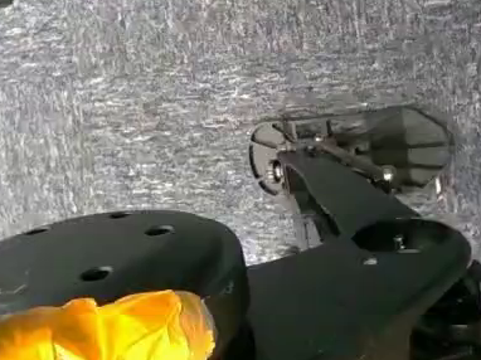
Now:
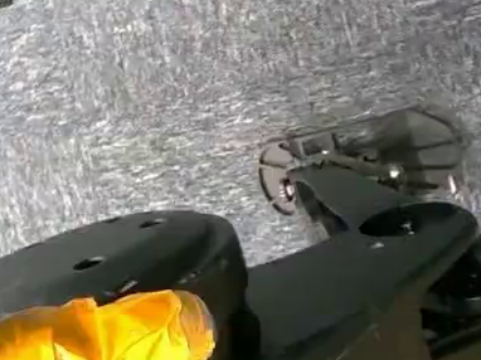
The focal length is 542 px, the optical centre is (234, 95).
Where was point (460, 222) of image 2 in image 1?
[454, 248]
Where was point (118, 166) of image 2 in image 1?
[109, 125]
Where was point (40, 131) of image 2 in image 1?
[34, 80]
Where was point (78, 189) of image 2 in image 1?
[66, 142]
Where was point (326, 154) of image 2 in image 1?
[319, 141]
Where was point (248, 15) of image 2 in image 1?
out of view
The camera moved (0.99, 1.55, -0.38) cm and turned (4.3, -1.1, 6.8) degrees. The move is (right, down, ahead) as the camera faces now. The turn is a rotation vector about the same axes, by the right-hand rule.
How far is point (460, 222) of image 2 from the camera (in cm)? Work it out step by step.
Match in image 1: (454, 248)
Lens distortion: small
Without the rotation = (454, 248) rotated by (-4.3, 1.1, -6.8) degrees = (491, 265)
Shift in y = 265 - 222 = 43 px
Pixels from centre = 265 - 95 = 170 px
Depth = (focal length * move down - pixels from centre * move ahead) / shift = (542 * 1.55 - 170 * (-0.38)) / 43 = (840.1 - (-64.6)) / 43 = 904.7 / 43 = 21.0 cm
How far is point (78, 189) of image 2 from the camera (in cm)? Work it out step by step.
Match in image 1: (66, 142)
Lens distortion: small
Without the rotation = (66, 142) rotated by (-4.3, 1.1, -6.8) degrees = (85, 202)
Shift in y = 202 - 189 = 13 px
Pixels from centre = 202 - 95 = 107 px
Depth = (focal length * move down - pixels from centre * move ahead) / shift = (542 * 1.55 - 107 * (-0.38)) / 13 = (840.1 - (-40.66)) / 13 = 880.76 / 13 = 67.8 cm
